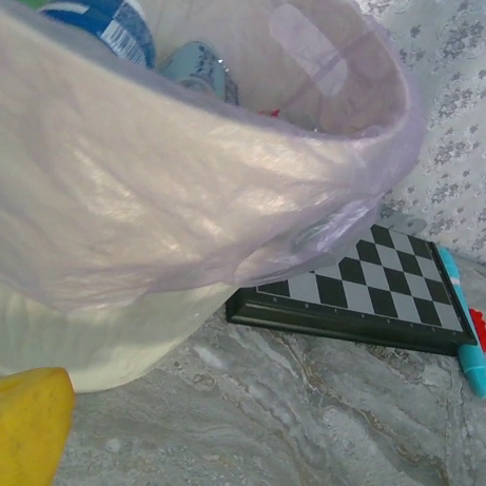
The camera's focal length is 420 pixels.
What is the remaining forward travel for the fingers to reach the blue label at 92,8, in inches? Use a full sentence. Ignoring sideways offset, the blue label at 92,8 is ahead of the fingertips along the gripper's axis by 6.1 in.
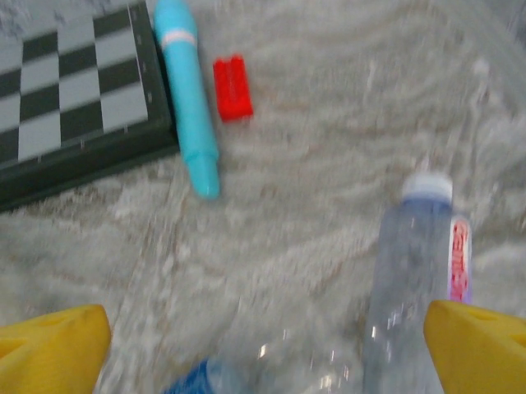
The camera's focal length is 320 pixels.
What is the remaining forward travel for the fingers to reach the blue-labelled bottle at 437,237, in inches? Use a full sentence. Ignoring sideways offset, the blue-labelled bottle at 437,237 is ahead of the fingertips along the gripper's axis by 4.0 in.
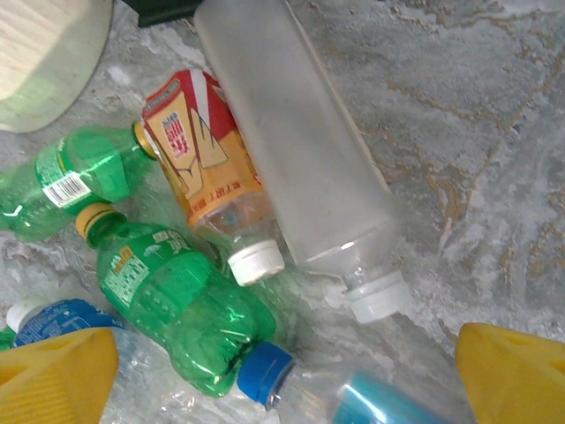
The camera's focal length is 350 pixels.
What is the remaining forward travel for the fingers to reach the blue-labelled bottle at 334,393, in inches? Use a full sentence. Ignoring sideways offset, the blue-labelled bottle at 334,393 is ahead of the fingertips along the gripper's axis by 2.8 in.
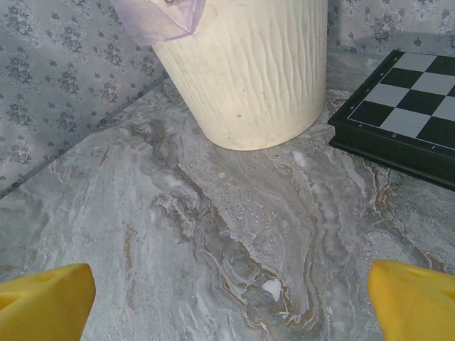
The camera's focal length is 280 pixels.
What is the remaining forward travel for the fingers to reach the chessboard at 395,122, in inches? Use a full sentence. Ignoring sideways offset, the chessboard at 395,122 is ahead of the fingertips along the gripper's axis by 9.8 in.
